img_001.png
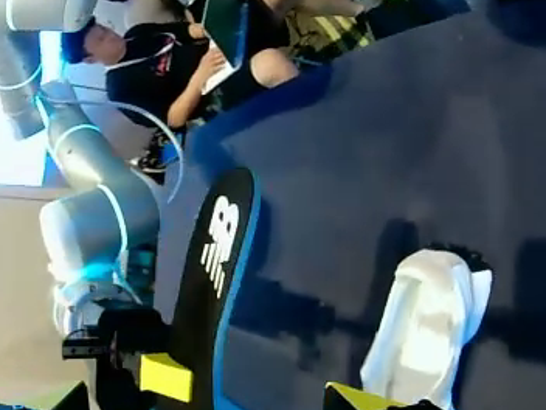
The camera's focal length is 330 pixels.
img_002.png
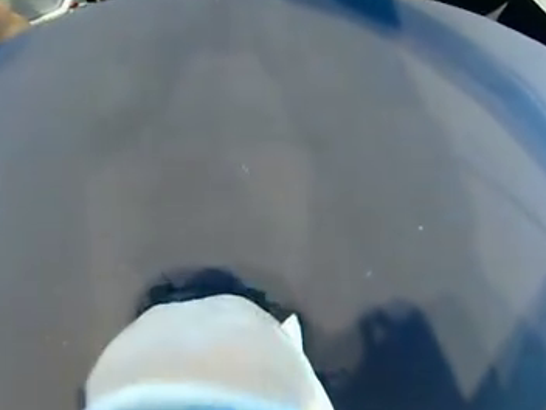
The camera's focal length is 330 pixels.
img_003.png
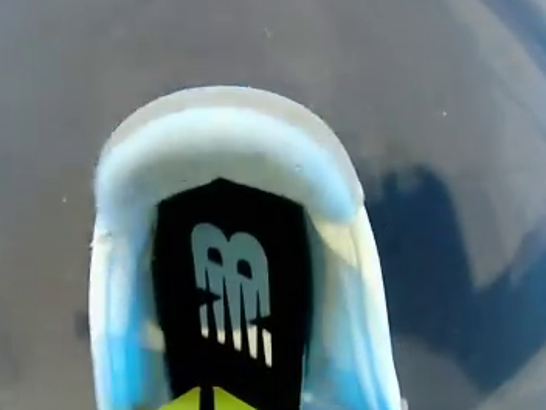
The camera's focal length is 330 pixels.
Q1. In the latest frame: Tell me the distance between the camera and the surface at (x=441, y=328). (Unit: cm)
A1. 17.5 cm

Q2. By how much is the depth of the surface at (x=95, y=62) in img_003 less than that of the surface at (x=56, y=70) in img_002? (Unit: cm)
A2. 5.8 cm

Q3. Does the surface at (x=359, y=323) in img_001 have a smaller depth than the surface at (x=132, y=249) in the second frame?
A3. nope

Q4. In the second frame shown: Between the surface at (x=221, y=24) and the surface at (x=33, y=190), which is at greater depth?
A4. the surface at (x=221, y=24)

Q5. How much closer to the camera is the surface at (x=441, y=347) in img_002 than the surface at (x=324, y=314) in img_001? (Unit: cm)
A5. 28.5 cm

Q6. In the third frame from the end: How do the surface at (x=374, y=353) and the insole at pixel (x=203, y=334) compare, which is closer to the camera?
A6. the insole at pixel (x=203, y=334)

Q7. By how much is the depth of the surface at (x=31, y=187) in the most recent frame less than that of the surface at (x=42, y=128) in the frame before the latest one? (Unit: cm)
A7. 4.7 cm

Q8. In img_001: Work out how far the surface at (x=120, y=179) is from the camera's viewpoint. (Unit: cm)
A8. 43.3 cm

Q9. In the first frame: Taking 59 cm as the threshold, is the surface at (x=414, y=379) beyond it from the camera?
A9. nope

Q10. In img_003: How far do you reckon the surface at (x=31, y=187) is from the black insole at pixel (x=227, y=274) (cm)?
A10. 13.2 cm

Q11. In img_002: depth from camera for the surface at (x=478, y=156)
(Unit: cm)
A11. 23.4 cm

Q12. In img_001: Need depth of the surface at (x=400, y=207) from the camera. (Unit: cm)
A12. 39.8 cm

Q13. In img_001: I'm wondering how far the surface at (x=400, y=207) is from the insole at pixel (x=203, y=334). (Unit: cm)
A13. 31.0 cm

